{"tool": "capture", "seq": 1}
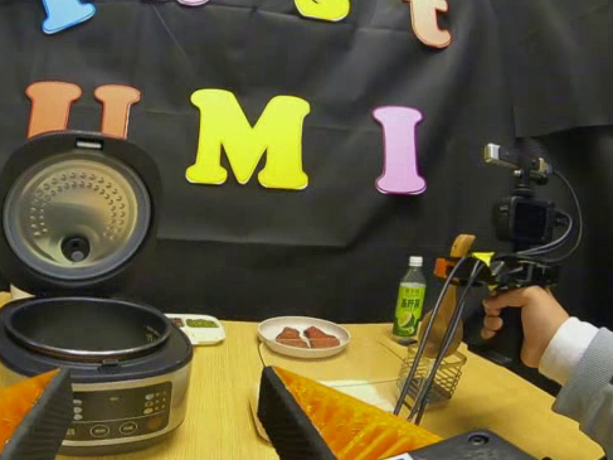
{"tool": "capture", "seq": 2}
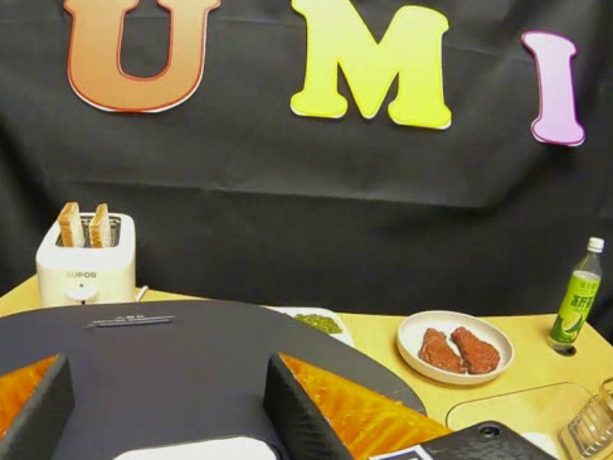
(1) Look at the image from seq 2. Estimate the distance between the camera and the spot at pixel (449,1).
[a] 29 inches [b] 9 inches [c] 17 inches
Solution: a
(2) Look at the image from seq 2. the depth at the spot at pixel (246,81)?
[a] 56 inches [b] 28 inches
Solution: b
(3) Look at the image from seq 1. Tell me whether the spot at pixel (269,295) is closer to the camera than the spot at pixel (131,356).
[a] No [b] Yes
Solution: a
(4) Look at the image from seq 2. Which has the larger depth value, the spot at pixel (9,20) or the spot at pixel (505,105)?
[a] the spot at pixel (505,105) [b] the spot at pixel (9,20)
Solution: a
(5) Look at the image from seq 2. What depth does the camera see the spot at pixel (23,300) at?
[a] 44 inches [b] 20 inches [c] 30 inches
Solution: b
